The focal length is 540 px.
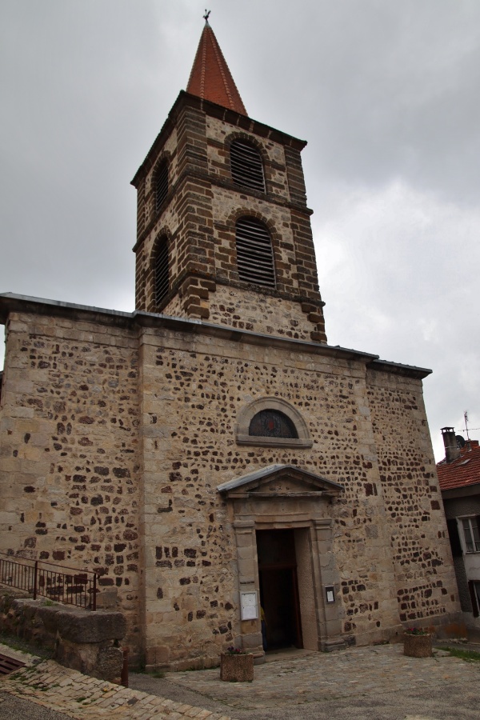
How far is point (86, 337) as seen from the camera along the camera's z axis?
10.0 meters

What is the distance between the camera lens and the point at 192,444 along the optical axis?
10.2 metres

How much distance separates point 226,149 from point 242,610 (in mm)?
11119

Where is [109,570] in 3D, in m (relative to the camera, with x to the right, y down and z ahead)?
(-2.16, 3.48, 8.91)

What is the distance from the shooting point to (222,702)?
645 centimetres

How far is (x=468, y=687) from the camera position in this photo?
7457 millimetres

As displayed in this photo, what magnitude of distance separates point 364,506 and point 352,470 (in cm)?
81

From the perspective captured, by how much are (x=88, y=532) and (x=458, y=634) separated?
9121mm

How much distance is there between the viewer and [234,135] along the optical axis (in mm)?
14727

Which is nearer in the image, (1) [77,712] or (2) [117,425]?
(1) [77,712]

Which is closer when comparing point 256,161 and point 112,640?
point 112,640

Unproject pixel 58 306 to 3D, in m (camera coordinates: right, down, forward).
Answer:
(-3.30, -0.98, 9.82)

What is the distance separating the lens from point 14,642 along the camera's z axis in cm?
634

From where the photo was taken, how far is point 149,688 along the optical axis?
277 inches

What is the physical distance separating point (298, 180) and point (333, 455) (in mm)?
8146

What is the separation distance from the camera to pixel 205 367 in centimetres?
1092

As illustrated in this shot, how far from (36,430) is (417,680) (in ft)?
23.1

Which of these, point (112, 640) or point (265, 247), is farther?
point (265, 247)

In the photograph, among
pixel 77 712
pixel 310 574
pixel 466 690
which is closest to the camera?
pixel 77 712

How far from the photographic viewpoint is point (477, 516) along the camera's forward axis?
1371 cm

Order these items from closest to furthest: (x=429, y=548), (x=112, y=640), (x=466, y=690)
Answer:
1. (x=112, y=640)
2. (x=466, y=690)
3. (x=429, y=548)

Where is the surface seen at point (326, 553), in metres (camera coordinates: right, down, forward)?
(1.76, 3.91, 10.91)

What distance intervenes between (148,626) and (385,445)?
7167 millimetres
